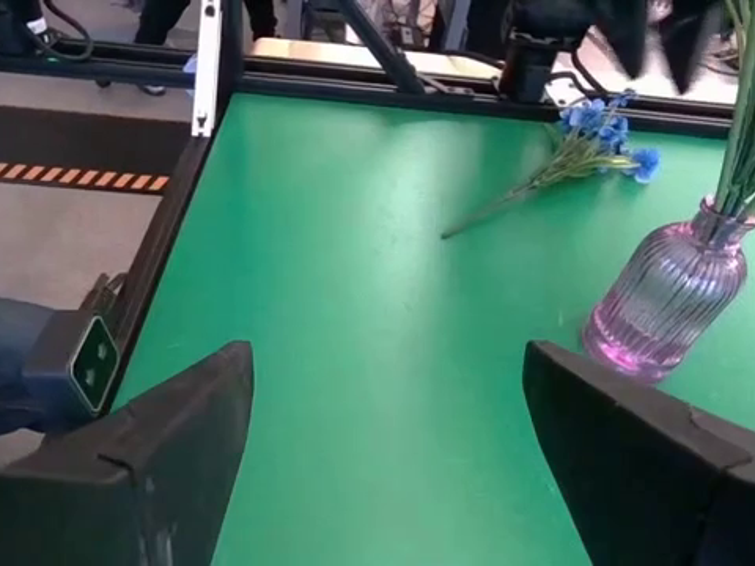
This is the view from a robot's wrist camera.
**how far ahead of the gripper tips is the pink vase along its axis
[A] 0.188 m
[B] 0.117 m**
A

**How far should the hand move laterally to line up with the pink vase?
[A] right by 0.189 m
[B] left by 0.189 m**
A

